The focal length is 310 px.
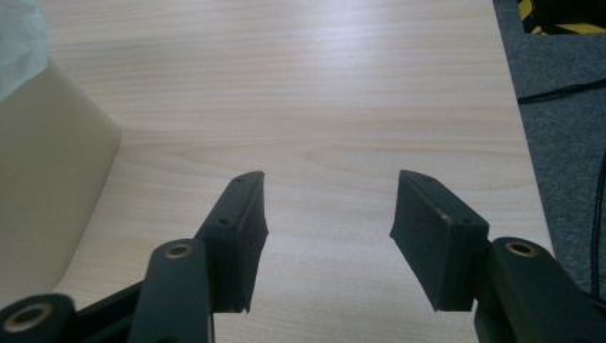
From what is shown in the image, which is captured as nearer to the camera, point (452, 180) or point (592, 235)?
point (452, 180)

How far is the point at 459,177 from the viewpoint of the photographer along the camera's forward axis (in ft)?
0.567

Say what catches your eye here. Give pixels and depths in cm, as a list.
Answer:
- bin (43, 177): 17.3 cm

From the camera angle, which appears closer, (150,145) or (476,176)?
(476,176)

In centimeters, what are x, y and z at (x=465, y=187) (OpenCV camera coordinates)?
(8.9, 0.9, 17.0)

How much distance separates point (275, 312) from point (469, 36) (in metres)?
0.226

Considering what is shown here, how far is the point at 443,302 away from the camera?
7.6 centimetres

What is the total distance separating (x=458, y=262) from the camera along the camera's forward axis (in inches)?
2.86

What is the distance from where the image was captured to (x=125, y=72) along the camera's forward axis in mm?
279

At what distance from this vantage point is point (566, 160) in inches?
31.44

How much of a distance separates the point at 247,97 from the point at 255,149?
0.049m

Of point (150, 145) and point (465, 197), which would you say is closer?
point (465, 197)

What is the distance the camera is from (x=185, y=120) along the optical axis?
23.4cm

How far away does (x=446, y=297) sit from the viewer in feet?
0.247

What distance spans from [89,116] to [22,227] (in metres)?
0.081

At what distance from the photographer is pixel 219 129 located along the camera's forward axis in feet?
0.733

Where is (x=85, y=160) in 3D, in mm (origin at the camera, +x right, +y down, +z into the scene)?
(-142, -7, 202)
